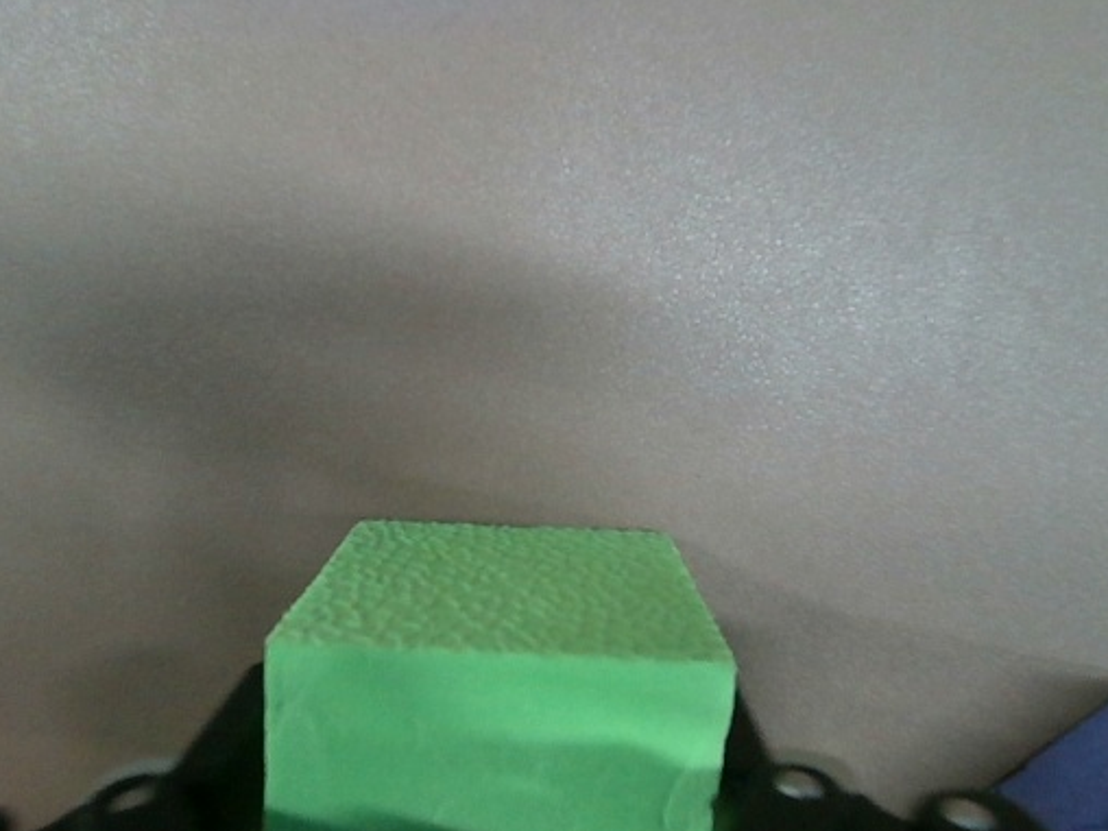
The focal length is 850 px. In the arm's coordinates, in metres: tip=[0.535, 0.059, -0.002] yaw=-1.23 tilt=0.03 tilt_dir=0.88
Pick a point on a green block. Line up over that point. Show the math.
Green block: pixel (500, 727)
Going straight down, the gripper lands at: (490, 685)
Gap right in the picture ≈ 0.007 m
Gap up in the picture ≈ 0.022 m (as if seen from straight overhead; perspective puts the point's pixel below the landing spot)
Picture right, in the arm's axes = (cos(yaw), sin(yaw)) = (cos(-1.23), sin(-1.23)) = (0.334, -0.942)
Picture up, in the arm's axes = (-sin(yaw), cos(yaw)) = (0.942, 0.334)
Move = gap right × picture right + gap up × picture up = 0.007 × (0.334, -0.942) + 0.022 × (0.942, 0.334) = (0.023, 0.001) m
New position = tip + move = (0.535, 0.059) + (0.023, 0.001) = (0.558, 0.060) m
Distance to move = √(0.023² + 0.001²) = 0.023 m
Lined up to begin with (within 0.02 m)? 0.023 ≥ 0.02, so no
